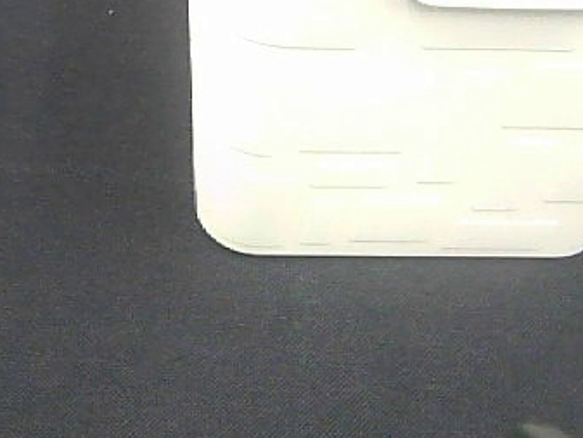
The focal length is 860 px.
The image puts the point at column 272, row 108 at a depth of 0.354 m.
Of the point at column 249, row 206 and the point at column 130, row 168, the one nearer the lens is the point at column 249, row 206.
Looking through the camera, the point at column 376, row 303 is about 0.439 m away.
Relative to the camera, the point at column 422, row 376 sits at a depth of 0.414 m.
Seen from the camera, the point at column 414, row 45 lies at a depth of 0.331 m.
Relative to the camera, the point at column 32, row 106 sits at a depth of 0.500 m.
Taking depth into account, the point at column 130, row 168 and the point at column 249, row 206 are 0.100 m apart.
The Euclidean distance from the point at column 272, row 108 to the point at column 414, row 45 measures 0.060 m.
